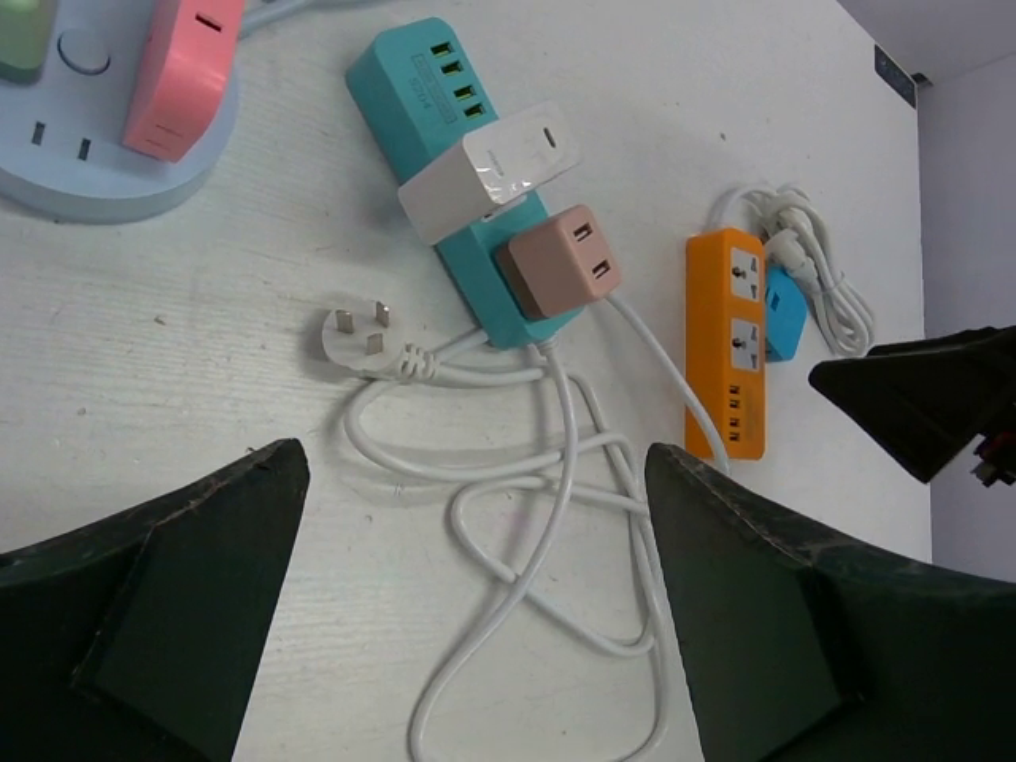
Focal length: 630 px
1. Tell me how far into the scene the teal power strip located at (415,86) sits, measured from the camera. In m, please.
0.281 m.
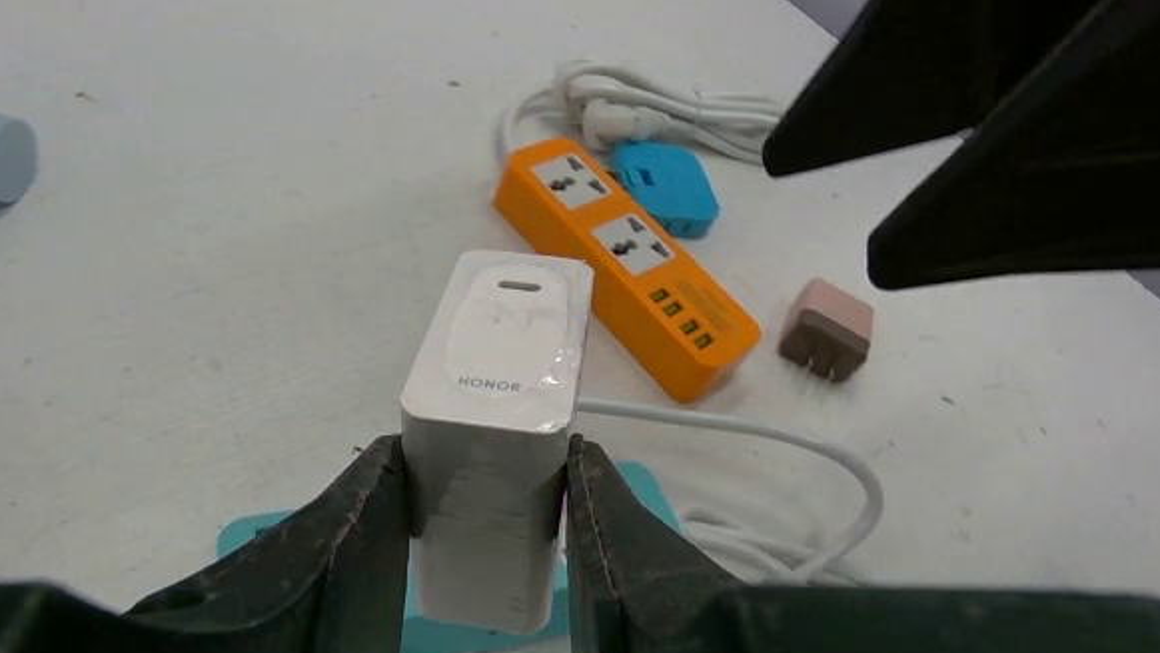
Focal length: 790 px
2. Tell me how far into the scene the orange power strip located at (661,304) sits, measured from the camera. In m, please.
0.380 m.
